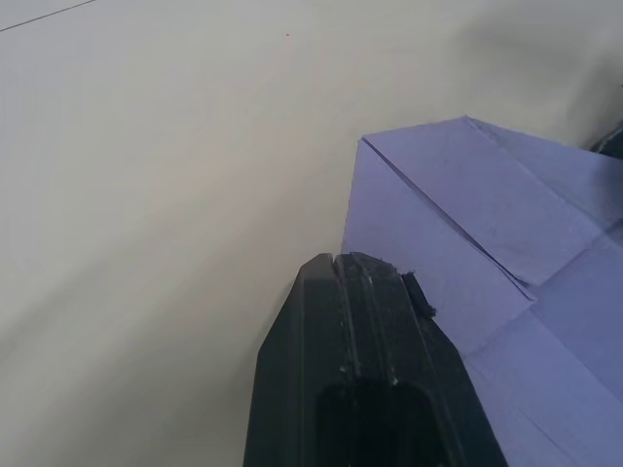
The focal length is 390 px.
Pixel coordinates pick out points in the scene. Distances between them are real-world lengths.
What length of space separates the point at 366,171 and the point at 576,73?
14.6cm

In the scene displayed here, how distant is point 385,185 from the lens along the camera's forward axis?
0.113 meters

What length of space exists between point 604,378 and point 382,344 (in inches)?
2.67

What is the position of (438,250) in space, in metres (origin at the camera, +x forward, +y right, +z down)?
(0.100, 0.033, 0.005)

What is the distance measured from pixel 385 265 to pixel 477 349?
0.030 meters

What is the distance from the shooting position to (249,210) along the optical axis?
121 millimetres

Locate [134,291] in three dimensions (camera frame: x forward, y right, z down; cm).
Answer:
(10.4, -4.8, 1.6)

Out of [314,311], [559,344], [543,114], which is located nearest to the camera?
[314,311]

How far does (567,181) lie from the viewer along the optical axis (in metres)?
0.111

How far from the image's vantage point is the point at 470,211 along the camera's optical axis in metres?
0.104

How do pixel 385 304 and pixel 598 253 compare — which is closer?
pixel 385 304

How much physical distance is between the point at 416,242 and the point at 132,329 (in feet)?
0.254

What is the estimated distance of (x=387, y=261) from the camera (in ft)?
0.334

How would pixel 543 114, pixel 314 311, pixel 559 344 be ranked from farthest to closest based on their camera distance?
pixel 543 114 → pixel 559 344 → pixel 314 311

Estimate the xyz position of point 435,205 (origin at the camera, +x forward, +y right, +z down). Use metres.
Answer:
(0.105, 0.034, -0.007)

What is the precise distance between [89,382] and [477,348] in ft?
0.304

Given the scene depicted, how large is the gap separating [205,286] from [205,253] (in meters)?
0.011

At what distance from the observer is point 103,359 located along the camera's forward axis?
0.308 ft

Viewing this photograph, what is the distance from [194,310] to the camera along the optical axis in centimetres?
10.2

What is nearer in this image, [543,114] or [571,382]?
[571,382]

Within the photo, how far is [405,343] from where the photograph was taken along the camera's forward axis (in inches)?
2.36

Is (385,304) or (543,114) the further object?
(543,114)

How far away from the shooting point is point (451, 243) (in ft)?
0.329
